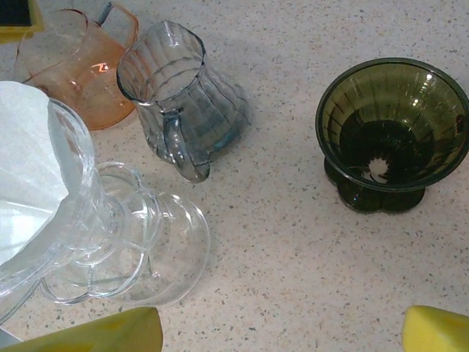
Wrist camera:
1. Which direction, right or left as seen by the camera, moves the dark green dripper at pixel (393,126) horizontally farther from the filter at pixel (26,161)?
right
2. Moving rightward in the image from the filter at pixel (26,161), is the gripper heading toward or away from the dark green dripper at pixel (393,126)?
toward
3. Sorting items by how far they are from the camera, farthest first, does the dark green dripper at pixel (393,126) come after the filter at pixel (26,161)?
no
